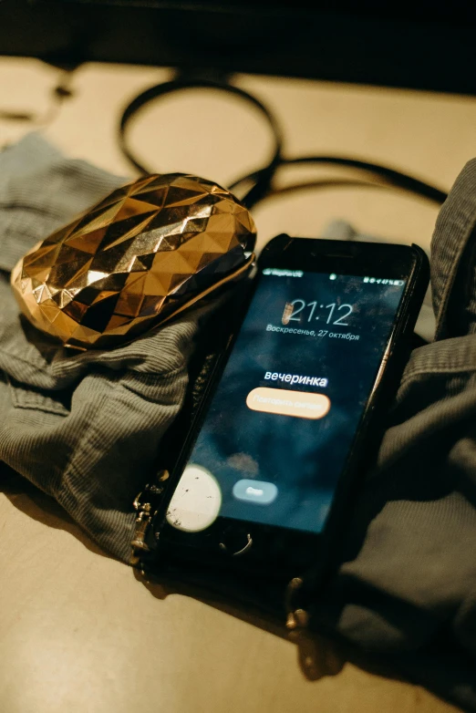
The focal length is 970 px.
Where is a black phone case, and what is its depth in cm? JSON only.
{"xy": [236, 574], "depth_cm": 31.3}
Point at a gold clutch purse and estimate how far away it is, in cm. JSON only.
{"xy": [135, 261], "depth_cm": 33.9}
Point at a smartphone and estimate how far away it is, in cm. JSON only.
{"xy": [294, 405], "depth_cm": 33.2}
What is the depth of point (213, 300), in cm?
35.7
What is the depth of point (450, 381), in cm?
31.6
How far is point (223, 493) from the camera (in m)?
0.321
